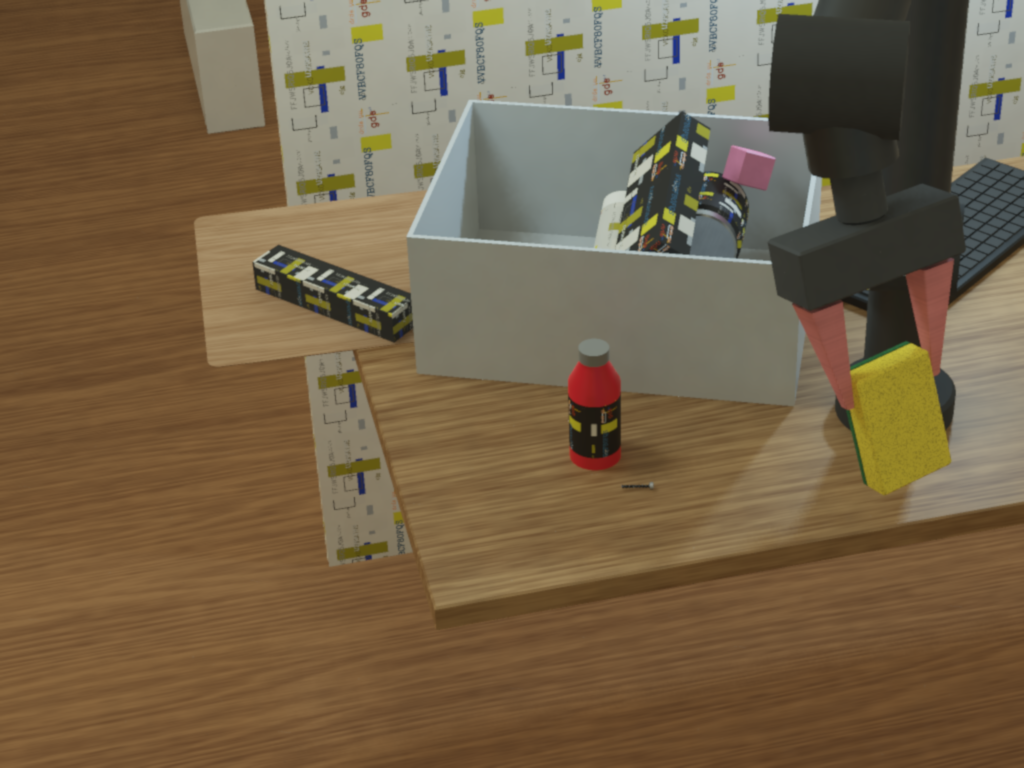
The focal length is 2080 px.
So how far away from us is the block at column 749, row 168 in this picture?
[1] 1.2 m [2] 2.3 m
=> [2] 2.3 m
how far is it the block at column 749, row 168 to the box at column 334, row 292
[1] 0.2 m [2] 0.5 m
=> [2] 0.5 m
What's the depth to the box at column 334, row 292?
[1] 0.9 m [2] 2.3 m [3] 1.4 m
=> [2] 2.3 m
What's the 3D distance the bottle at column 594, row 408 to point column 327, row 35?
[1] 0.8 m [2] 0.2 m [3] 0.4 m [4] 0.1 m
=> [1] 0.8 m
Is the gap between the camera and the bottle at column 594, row 408 smaller than 1 m?
[1] Yes [2] No
=> [2] No
Point column 327, row 35 — depth?
[1] 1.4 m [2] 2.6 m
=> [2] 2.6 m
Work out how far point column 591, row 443 is from the camera's viewpoint.
[1] 2.1 m [2] 1.5 m [3] 4.0 m [4] 2.9 m
=> [1] 2.1 m
Quick one: point column 959, row 446 or point column 89, row 695, which is farther out from the camera?
[1] point column 89, row 695 [2] point column 959, row 446
=> [1] point column 89, row 695
